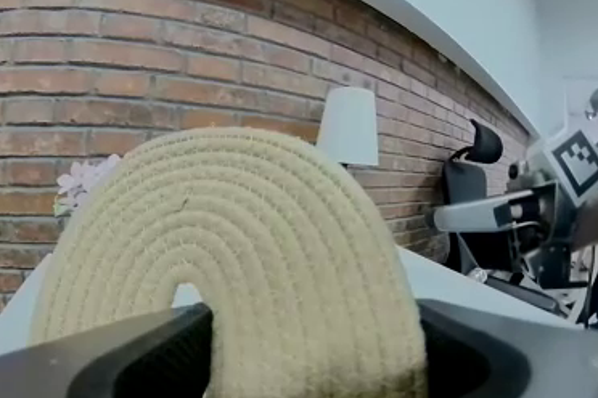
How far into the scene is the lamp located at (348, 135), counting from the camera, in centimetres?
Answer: ~53.1 centimetres
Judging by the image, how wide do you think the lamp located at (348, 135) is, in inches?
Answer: ~5.2 inches
